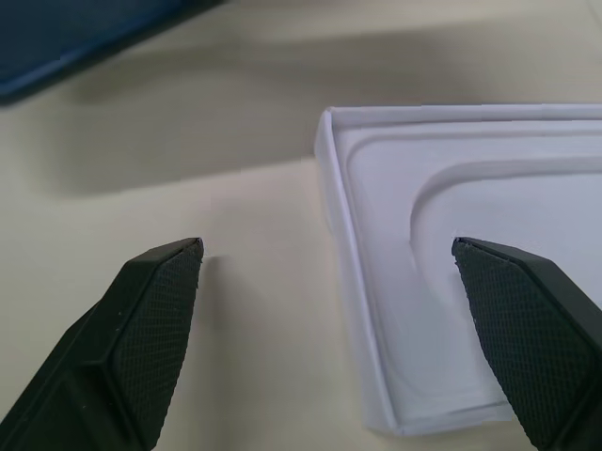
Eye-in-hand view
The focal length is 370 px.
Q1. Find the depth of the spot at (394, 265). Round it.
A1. About 10 centimetres

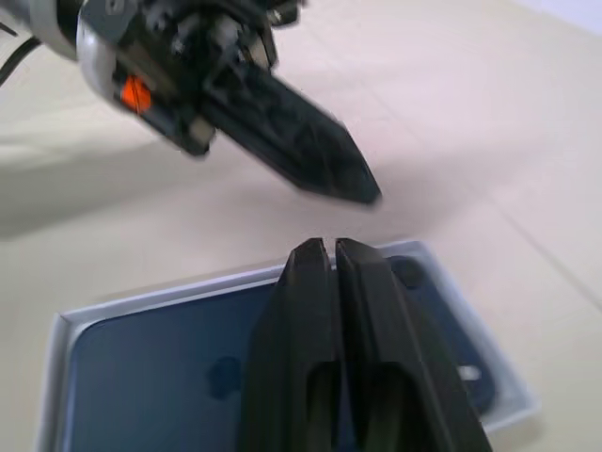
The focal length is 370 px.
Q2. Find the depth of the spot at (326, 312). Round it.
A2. About 6 centimetres

